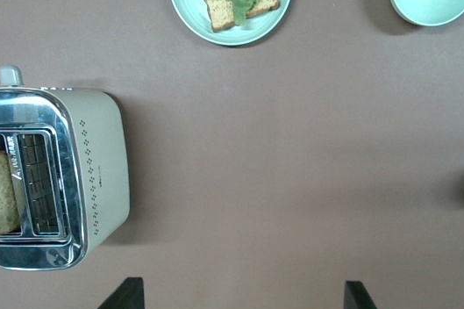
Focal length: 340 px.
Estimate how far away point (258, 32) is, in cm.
56.1
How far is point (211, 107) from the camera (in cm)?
60.2
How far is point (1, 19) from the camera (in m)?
0.57
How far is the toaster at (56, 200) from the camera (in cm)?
47.3
